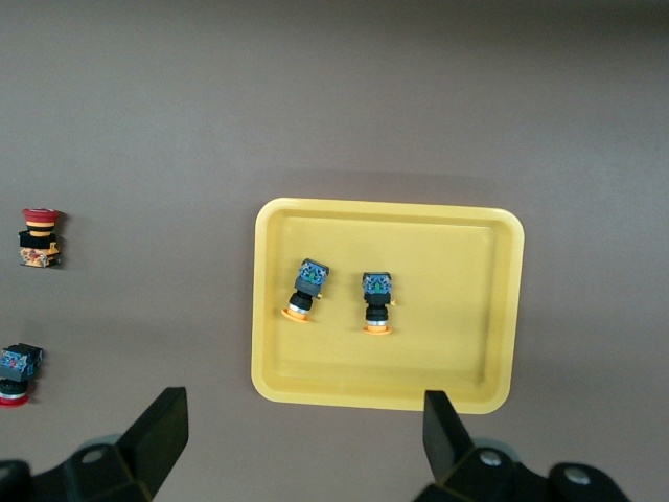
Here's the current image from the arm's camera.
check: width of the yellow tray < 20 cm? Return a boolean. false
